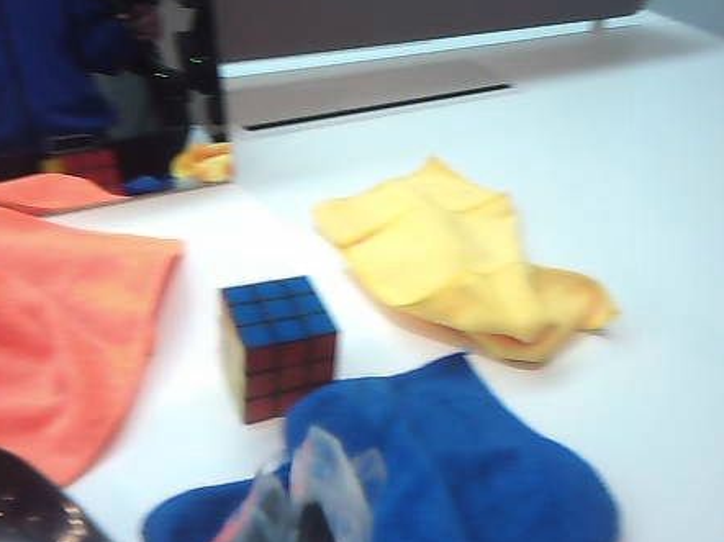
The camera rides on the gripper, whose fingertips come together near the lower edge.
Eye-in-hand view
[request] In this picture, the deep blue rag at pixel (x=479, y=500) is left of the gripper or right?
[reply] Right
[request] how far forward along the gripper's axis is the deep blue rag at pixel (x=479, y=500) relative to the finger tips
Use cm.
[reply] 20.7 cm
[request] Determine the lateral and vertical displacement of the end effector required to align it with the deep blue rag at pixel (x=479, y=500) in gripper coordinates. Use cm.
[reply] 6.9 cm right, then 23.6 cm down
